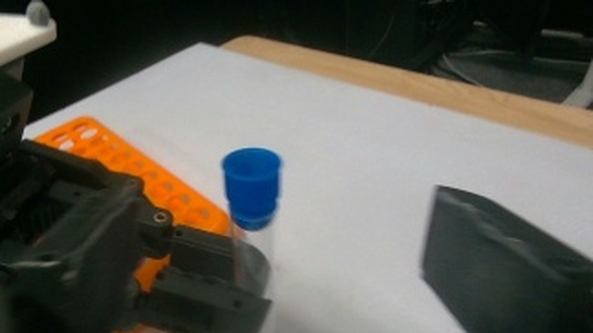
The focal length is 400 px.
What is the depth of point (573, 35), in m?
1.741
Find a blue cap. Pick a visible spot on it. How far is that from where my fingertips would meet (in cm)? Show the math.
Where the fingertips would meet: at (272, 211), depth ≈ 11.2 cm
Blue cap: at (251, 165), depth ≈ 11.0 cm
Ahead = object depth - fingertip depth = 11.0 - 11.2 = -0.2 cm
Right of the fingertips ≈ -0.6 cm
Down from the fingertips ≈ -1.3 cm
Distance = √(ahead² + right² + down²) = √((-0.2)² + (-0.6)² + (-1.3)²) = 1.4 cm
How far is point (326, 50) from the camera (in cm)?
160.7
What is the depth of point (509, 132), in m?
0.362
